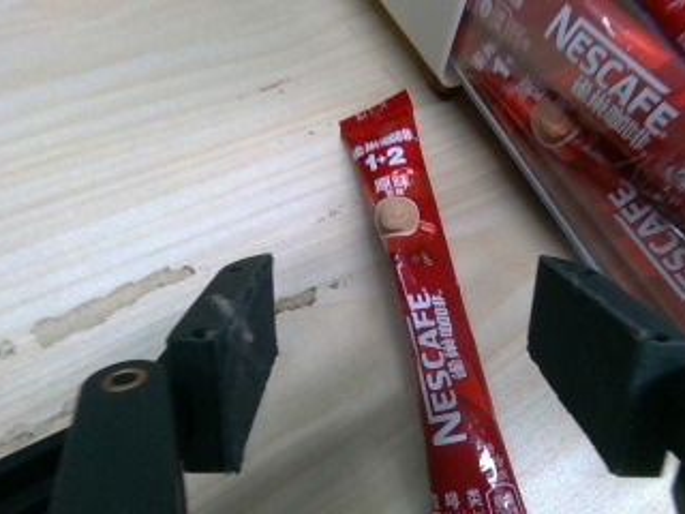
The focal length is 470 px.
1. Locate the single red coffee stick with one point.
x=431, y=322
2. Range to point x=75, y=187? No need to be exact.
151 mm.
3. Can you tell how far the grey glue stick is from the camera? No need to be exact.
No grey glue stick visible.
